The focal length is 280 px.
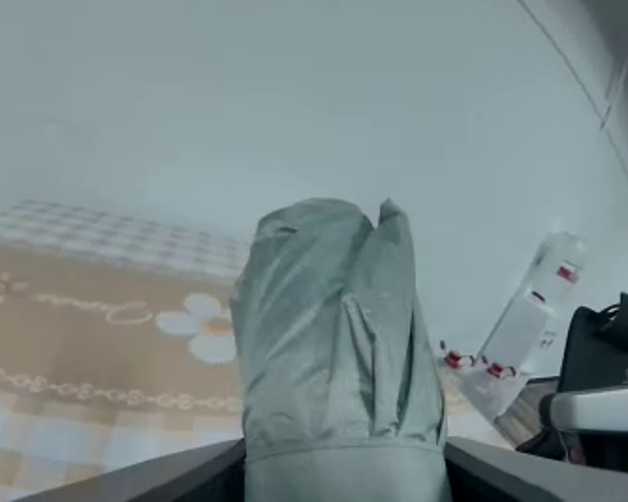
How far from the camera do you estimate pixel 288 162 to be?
2.875 feet

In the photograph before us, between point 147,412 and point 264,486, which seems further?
point 147,412

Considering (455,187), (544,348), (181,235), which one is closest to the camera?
(181,235)

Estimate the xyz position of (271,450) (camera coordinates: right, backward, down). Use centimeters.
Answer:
(-1.5, -7.7, 6.3)

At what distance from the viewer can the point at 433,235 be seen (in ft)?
3.692

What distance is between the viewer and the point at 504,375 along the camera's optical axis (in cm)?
110.6

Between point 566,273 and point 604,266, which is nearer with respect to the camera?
point 566,273

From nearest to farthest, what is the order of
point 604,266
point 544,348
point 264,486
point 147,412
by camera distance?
1. point 264,486
2. point 147,412
3. point 544,348
4. point 604,266

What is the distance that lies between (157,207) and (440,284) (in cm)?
115.0

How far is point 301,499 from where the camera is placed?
65mm

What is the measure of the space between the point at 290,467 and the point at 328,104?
95.3 centimetres

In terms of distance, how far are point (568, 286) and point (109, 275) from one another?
6.475ft

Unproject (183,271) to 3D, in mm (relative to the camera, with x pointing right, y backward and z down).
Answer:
(-258, -540, 36)

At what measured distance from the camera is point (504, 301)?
140.6 centimetres

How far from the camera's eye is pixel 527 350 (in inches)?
51.01

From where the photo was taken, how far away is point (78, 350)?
264 mm

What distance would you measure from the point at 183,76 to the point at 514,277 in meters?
1.744

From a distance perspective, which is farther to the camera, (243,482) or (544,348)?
(544,348)

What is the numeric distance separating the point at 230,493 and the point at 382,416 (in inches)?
2.26

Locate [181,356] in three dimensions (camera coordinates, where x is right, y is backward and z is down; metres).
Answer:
(-0.166, -0.321, 0.126)

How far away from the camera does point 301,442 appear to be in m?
0.074

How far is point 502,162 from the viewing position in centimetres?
114.5

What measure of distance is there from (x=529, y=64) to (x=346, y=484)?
171.8cm
